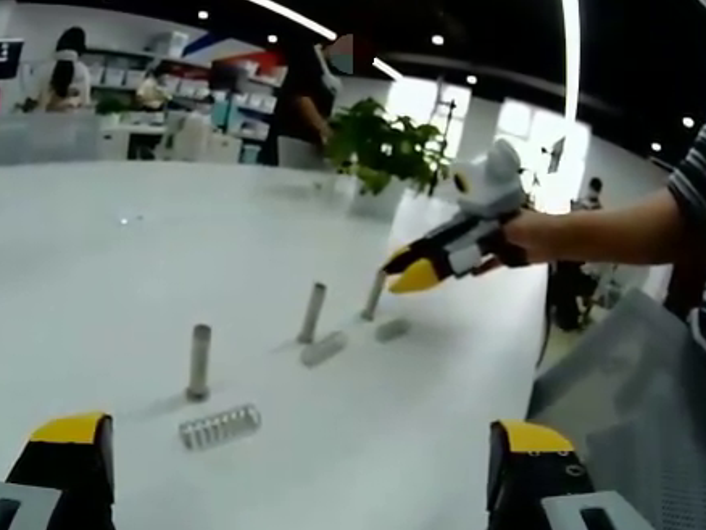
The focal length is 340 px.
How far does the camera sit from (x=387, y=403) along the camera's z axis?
0.26 m

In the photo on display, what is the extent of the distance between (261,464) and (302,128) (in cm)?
150.8

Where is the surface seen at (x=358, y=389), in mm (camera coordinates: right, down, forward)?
(6, 103, 271)

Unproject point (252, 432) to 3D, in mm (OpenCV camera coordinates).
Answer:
(-63, 110, 197)

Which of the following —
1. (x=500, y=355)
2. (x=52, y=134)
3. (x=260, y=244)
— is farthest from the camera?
(x=52, y=134)

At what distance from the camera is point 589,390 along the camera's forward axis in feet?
0.92

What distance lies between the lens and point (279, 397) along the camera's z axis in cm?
23.6

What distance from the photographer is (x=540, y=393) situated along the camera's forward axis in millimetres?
352

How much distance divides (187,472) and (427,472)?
0.16 meters

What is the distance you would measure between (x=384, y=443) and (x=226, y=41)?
19.470 ft

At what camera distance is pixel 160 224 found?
0.48 m

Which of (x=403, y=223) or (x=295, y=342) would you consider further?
(x=403, y=223)

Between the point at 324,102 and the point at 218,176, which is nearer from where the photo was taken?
the point at 218,176

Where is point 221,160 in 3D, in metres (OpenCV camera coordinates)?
(-1.203, -0.984, 2.911)

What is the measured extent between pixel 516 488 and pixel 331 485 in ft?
0.47

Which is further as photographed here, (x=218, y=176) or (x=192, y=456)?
(x=218, y=176)

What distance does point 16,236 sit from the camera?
0.967ft

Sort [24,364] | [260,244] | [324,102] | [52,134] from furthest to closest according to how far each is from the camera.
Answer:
[324,102]
[52,134]
[260,244]
[24,364]

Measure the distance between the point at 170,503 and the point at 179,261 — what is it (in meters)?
0.32

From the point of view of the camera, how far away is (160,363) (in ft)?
0.73

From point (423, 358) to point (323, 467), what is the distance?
0.597ft

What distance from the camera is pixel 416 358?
13.33 inches

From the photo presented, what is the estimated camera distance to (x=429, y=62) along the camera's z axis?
14.338 feet
